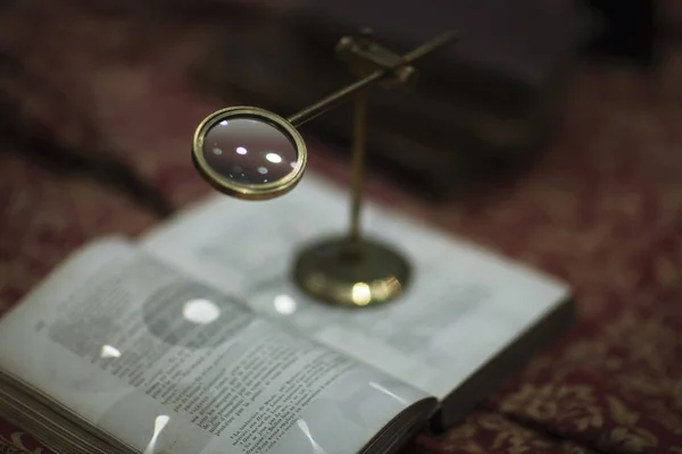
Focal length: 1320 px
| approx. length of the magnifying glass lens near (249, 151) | 4.7 centimetres |
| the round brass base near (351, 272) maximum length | 6.8 centimetres |
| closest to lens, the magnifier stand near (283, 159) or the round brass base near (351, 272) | The magnifier stand |
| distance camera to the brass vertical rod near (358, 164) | 74.5 centimetres |
